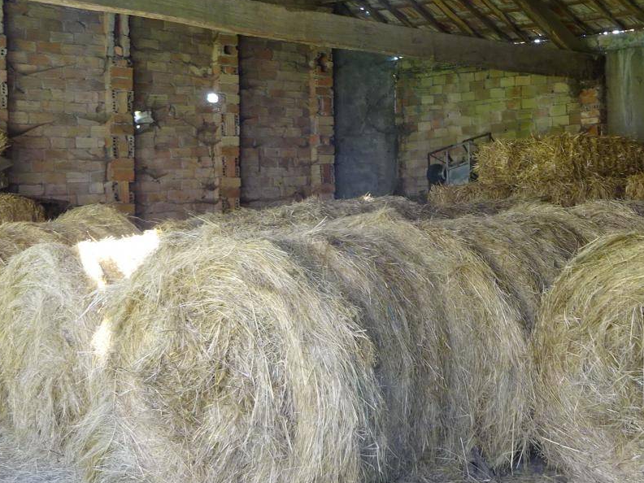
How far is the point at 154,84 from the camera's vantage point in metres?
10.5

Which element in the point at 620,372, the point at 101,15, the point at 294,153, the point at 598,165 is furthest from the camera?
the point at 294,153

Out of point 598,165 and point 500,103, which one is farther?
point 500,103

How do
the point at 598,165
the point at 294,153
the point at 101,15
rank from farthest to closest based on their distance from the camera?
the point at 294,153
the point at 101,15
the point at 598,165

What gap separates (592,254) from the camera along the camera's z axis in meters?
3.80

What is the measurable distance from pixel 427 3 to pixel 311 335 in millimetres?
8231

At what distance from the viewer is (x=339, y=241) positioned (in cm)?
411

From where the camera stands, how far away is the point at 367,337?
141 inches

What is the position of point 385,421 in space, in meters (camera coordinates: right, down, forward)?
(0.28, 0.77, 3.78)

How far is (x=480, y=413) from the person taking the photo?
13.8 ft

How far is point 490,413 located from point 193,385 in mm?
1425

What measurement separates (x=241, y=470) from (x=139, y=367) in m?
0.65

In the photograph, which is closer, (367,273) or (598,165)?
(367,273)

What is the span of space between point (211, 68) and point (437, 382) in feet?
25.5

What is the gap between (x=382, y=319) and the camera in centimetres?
381

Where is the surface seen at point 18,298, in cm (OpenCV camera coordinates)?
(-166, 31, 501)

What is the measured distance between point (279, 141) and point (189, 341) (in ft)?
26.3

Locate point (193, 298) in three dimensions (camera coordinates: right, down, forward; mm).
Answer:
(-545, 241, 3822)

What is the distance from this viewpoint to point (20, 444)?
5.00 m

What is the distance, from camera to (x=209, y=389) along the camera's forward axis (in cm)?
383

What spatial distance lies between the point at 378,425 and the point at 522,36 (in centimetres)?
795

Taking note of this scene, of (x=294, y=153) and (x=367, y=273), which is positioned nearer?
(x=367, y=273)

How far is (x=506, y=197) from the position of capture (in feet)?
27.4
